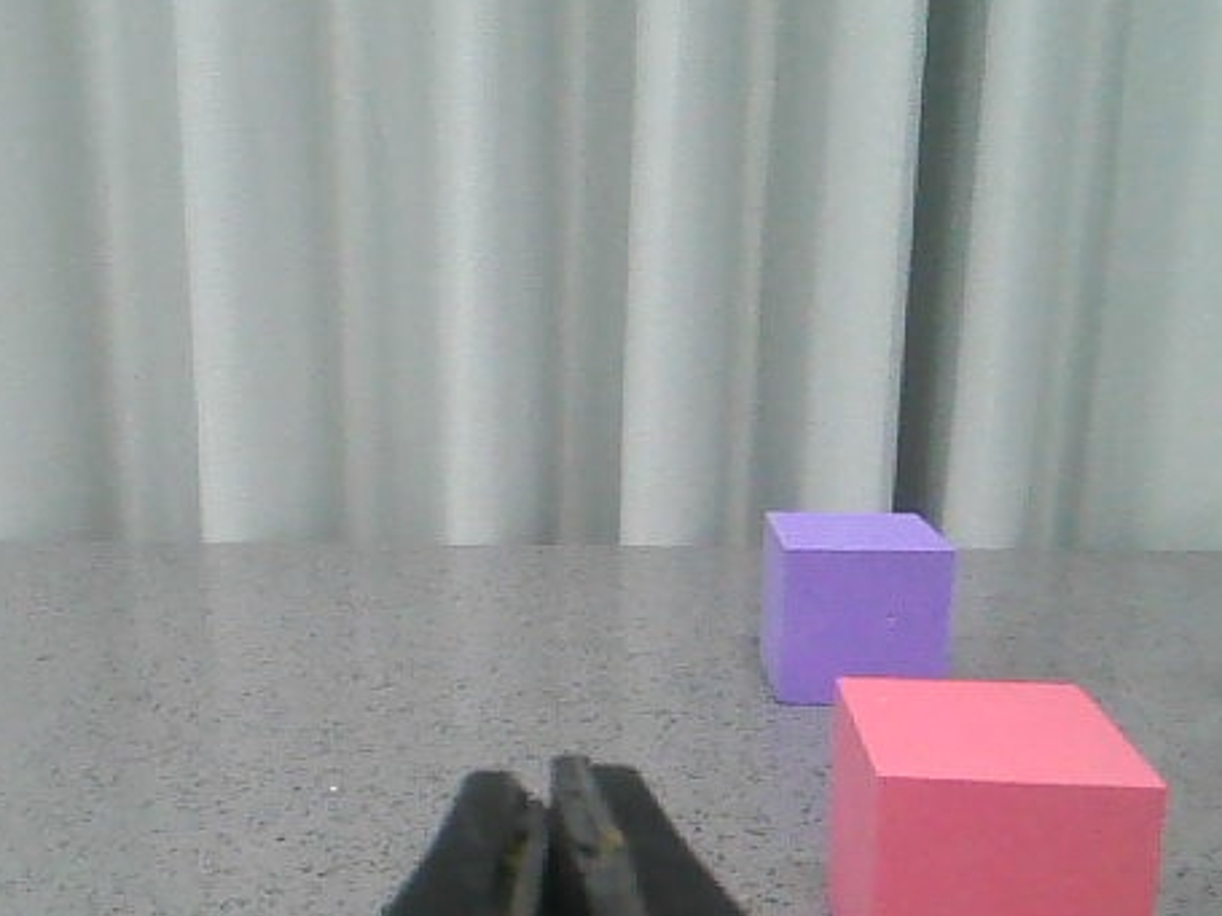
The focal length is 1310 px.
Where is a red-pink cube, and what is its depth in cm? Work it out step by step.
Location: (1000, 809)
Edges: (831, 850), (1158, 862)
Size in the image = sqrt((1158 - 831)^2 + (862 - 850)^2) = 327 px
Physical size: about 7.6 cm
Distance from the camera = focal length * physical size / size in the image = 1310 * 7.6 / 327 = 30.4 cm
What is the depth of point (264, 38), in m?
0.674
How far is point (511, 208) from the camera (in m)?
0.689
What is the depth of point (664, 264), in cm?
68.2
